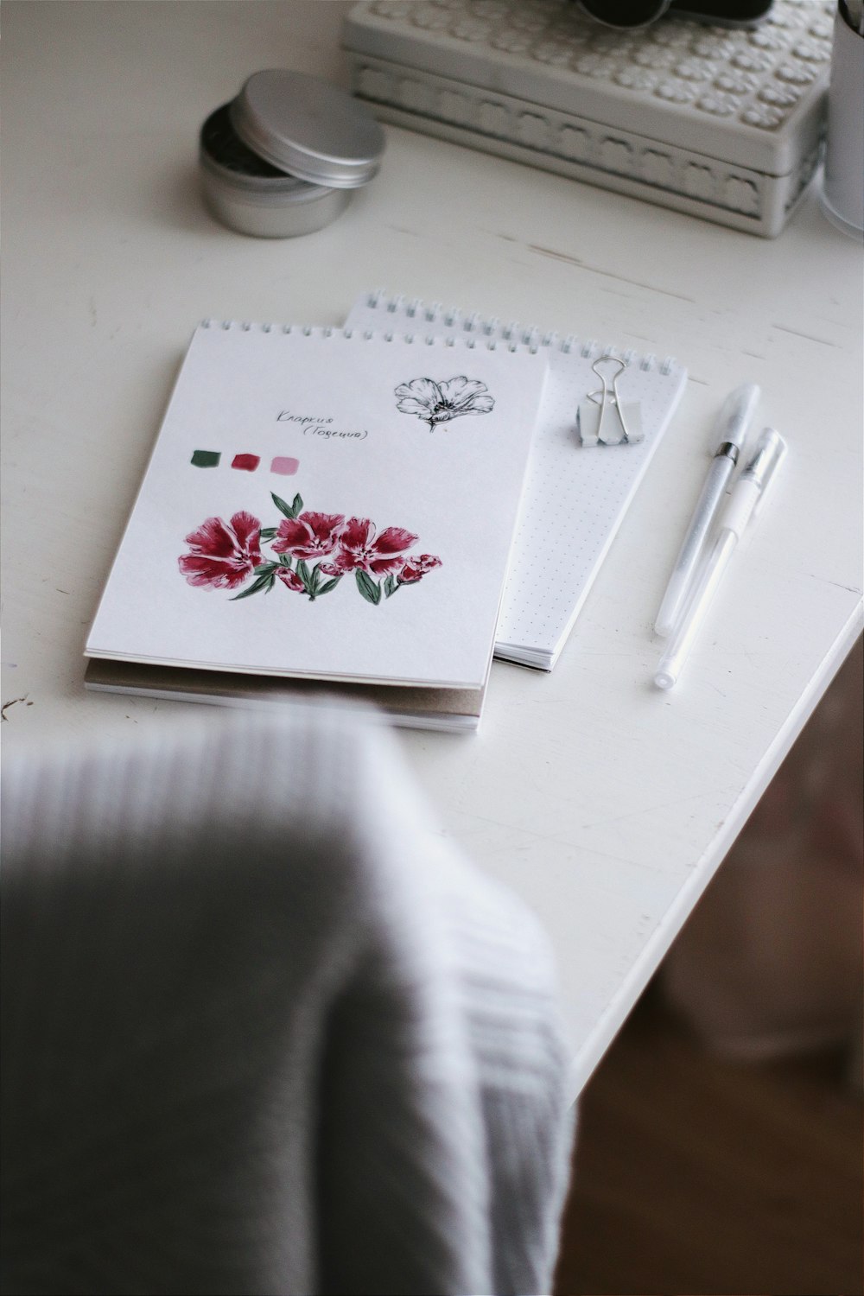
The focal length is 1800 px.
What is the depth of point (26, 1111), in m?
0.440
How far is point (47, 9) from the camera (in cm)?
97.2
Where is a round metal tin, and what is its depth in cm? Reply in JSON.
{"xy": [308, 129], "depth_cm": 82.4}
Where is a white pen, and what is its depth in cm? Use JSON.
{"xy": [721, 552], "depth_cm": 69.5}
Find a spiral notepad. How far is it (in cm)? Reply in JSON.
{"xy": [327, 520], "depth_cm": 69.4}
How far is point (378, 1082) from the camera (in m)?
0.423
